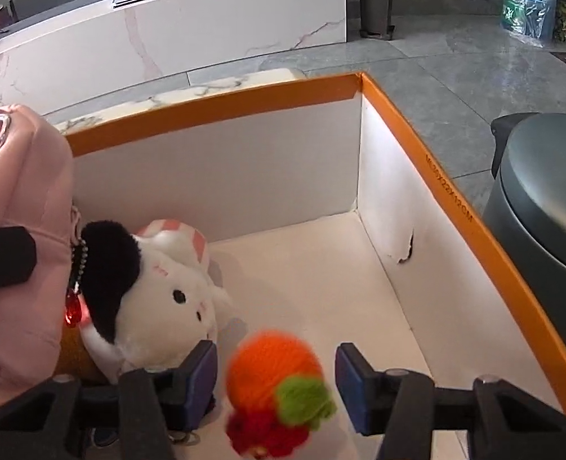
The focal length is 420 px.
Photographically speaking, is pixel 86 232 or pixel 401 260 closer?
pixel 86 232

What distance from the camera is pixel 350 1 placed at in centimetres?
151.7

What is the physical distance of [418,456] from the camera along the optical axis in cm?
6.1

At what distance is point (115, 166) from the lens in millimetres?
229

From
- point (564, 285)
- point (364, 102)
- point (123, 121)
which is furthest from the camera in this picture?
point (564, 285)

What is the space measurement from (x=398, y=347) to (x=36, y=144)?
20.8 centimetres

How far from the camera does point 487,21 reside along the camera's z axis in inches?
67.29

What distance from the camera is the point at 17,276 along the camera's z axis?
0.112m

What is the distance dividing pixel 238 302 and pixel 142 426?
19.3 cm

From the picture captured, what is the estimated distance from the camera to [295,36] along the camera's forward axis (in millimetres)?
1439

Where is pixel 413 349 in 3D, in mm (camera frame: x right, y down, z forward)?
(76, 68, 229)

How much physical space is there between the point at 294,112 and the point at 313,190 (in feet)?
0.206

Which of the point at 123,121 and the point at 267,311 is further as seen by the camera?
the point at 267,311

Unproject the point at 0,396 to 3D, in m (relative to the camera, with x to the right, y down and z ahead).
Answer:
(-0.090, 0.052, 0.104)

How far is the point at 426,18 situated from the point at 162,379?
200.4cm

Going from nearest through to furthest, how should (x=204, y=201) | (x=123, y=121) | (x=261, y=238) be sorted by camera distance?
(x=123, y=121)
(x=204, y=201)
(x=261, y=238)

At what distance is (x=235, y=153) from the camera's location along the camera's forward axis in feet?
0.804

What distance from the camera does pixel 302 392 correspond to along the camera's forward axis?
0.115 m

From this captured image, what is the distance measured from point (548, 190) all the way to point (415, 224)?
0.223 m

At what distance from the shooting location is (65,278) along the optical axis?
0.131 meters

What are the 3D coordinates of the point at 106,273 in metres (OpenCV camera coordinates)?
(-0.076, 0.018, 0.171)

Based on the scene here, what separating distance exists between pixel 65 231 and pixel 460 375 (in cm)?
17.8

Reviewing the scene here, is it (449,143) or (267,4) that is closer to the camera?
(449,143)
